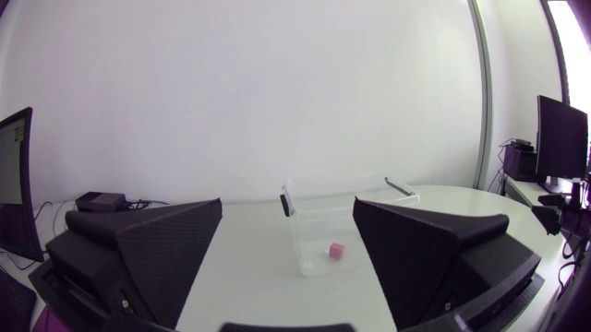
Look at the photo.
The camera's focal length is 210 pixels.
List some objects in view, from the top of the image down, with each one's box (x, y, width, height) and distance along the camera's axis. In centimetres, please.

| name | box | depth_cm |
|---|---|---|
| clear plastic container | [283, 172, 137, 105] | 33.7 |
| pink cube | [329, 243, 15, 17] | 44.4 |

